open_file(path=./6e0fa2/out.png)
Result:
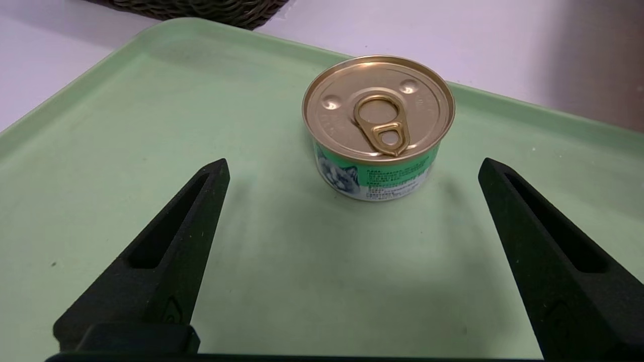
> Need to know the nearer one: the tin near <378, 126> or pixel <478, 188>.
Looks like the tin near <378, 126>.
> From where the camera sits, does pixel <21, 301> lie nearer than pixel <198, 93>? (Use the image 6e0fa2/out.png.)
yes
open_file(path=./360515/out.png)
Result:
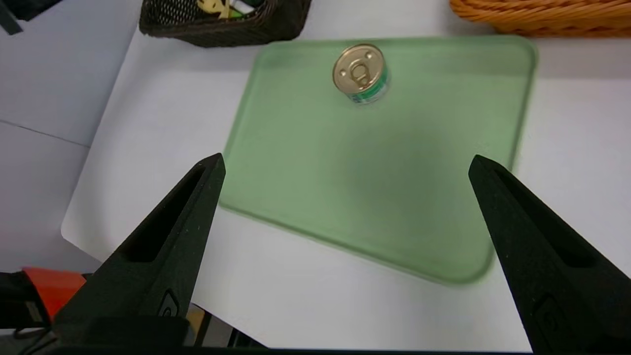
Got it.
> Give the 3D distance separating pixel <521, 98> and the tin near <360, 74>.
My estimate is 17.4 cm.
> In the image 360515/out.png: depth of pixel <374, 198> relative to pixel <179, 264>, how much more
28.7 cm farther.
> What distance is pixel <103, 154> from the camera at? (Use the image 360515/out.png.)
66.2 cm from the camera.
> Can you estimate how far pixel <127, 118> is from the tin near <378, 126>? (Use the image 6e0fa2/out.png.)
Best guess: 16.2 cm.
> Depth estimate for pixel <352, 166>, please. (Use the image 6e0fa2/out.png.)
Its depth is about 13.5 cm.
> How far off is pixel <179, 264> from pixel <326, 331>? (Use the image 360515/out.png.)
Close to 31.3 cm.
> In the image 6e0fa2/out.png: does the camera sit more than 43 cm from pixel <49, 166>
no
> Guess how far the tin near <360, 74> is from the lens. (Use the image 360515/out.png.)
Around 37.7 cm.
